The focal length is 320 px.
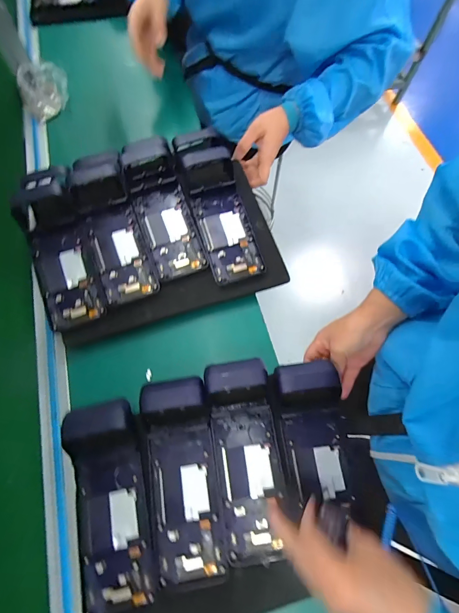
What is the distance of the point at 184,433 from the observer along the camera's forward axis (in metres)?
0.408

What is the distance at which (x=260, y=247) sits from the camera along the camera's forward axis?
50.1 cm

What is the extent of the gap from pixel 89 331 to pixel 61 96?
1.766 ft

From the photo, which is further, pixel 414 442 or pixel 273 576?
pixel 273 576

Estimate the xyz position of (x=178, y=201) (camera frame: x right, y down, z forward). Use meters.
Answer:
(-0.084, -0.171, 0.524)

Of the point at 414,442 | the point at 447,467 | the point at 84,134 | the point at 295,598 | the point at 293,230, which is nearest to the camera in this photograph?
the point at 447,467

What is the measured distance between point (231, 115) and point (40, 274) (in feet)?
1.937

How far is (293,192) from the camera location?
6.048ft

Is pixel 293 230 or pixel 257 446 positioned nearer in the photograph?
pixel 257 446

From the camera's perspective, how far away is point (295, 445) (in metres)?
0.409

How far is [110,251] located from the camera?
49.6cm

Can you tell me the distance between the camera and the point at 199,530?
0.375 metres

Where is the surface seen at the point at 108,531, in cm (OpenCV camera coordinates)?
(-14.3, 26.6, 37.7)

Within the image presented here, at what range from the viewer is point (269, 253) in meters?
0.500

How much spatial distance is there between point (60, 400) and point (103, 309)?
134 millimetres

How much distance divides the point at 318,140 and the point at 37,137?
55.6cm

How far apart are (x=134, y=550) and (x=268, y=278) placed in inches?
15.06

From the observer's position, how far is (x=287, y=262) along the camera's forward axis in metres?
2.075

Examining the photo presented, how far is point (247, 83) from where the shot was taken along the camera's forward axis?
73.3 cm

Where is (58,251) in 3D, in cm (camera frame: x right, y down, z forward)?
(-26.5, -8.5, 49.3)

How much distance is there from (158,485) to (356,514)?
239mm

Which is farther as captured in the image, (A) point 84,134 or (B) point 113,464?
(A) point 84,134

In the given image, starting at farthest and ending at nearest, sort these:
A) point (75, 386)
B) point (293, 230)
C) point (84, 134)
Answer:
point (293, 230) > point (84, 134) > point (75, 386)
